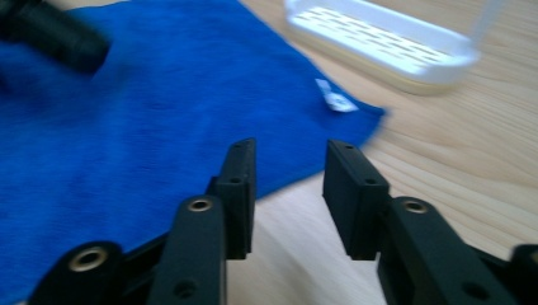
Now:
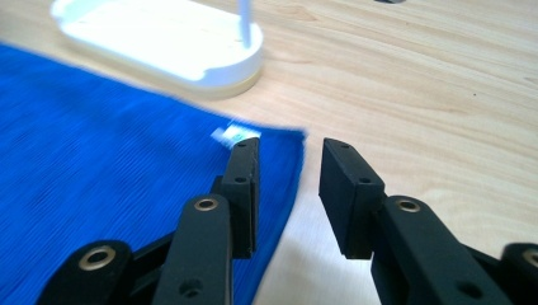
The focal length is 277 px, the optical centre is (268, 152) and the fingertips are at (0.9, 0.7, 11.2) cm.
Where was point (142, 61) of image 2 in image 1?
[362, 51]
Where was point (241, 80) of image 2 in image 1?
[449, 83]
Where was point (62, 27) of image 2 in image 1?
[289, 18]
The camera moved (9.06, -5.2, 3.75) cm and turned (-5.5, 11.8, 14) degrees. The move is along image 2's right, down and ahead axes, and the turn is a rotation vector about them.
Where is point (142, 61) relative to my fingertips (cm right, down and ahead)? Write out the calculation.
In image 1: (362, 51)
Lens distortion: small
Without the rotation = (362, 51) rotated by (5.5, -11.8, -14) degrees = (275, 11)
Disparity in x = 275 - 142 = 133 px
Pixels from centre = 275 - 268 = 7 px
Depth = (focal length * move right - pixels from centre * move ahead) / disparity = (277 * 9.06 - 7 * 3.75) / 133 = (2509.62 - 26.25) / 133 = 2483.37 / 133 = 18.7 cm
Right of the camera = (x - centre x) * depth / focal length = (142 - 268) * 18.7 / 277 = -8.5 cm
Down from the camera = (y - centre y) * depth / focal length = (61 - 152) * 18.7 / 277 = -6.1 cm
Offset = (right, down, depth) - fingertips = (-8.5, -6.1, 18.7) - (0.9, 0.7, 11.2) = (-9.4, -6.8, 7.5) cm
Would the fingertips close on that exact spot? no
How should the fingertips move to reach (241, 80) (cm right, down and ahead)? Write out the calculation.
In image 1: (449, 83)
Lens distortion: small
Without the rotation = (449, 83) rotated by (5.5, -11.8, -14) degrees = (358, 29)
Disparity in x = 358 - 241 = 117 px
Pixels from centre = 358 - 268 = 90 px
Depth = (focal length * move right - pixels from centre * move ahead) / disparity = (277 * 9.06 - 90 * 3.75) / 117 = (2509.62 - 337.5) / 117 = 2172.12 / 117 = 18.6 cm
Right of the camera = (x - centre x) * depth / focal length = (241 - 268) * 18.6 / 277 = -1.8 cm
Down from the camera = (y - centre y) * depth / focal length = (80 - 152) * 18.6 / 277 = -4.8 cm
Offset = (right, down, depth) - fingertips = (-1.8, -4.8, 18.6) - (0.9, 0.7, 11.2) = (-2.7, -5.5, 7.4) cm
Would the fingertips close on that exact spot? no
